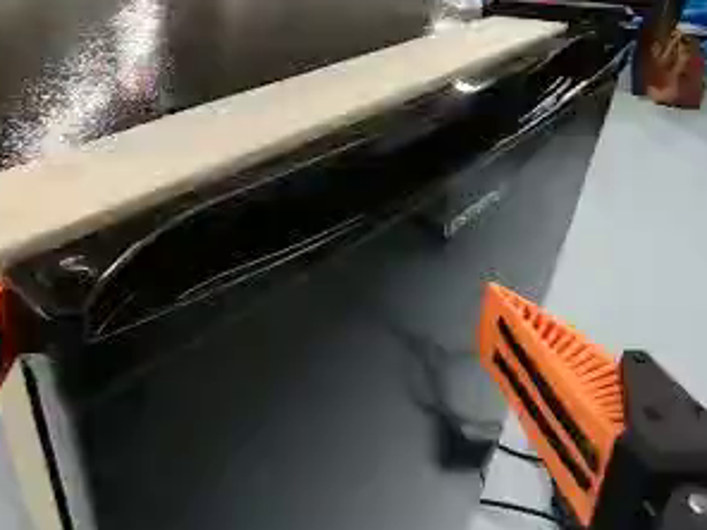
Question: what's the real distance the pale strip located at (256, 137) to the spot at pixel (254, 349)
Measure in centimetres. Roughly is fine.
Answer: Around 8 cm

Question: what's the real distance the fridge located at (280, 514) to the spot at pixel (27, 361)
Measure in centimetres. Roughly is fine.
Answer: Around 18 cm

Question: what's the real distance the spot at pixel (27, 77) to the spot at pixel (158, 5)
Measure in centimetres. Roughly is fine.
Answer: Around 18 cm

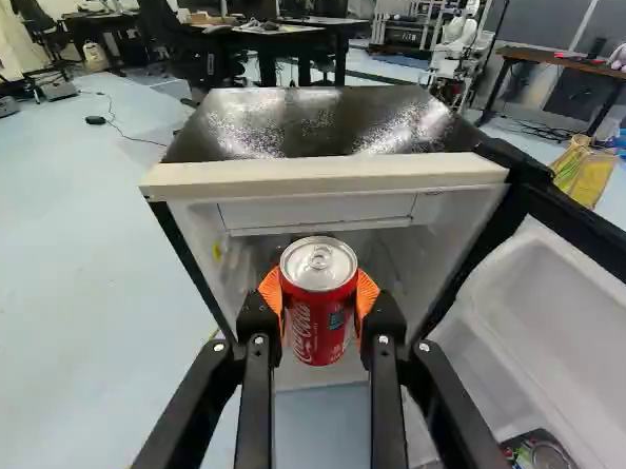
Question: what's the real distance the spot at pixel (589, 327) to the red soda can located at (318, 308)
Measure in centimetres. Roughly is fine.
Answer: Around 31 cm

Question: what's the real distance the spot at pixel (390, 92) to the spot at pixel (480, 215)
Measure in centimetres. Roughly is fine.
Answer: Around 34 cm

Question: what's the real distance the spot at pixel (228, 100) to the spot at pixel (486, 190)
Measure in centimetres. Roughly is fine.
Answer: Around 47 cm

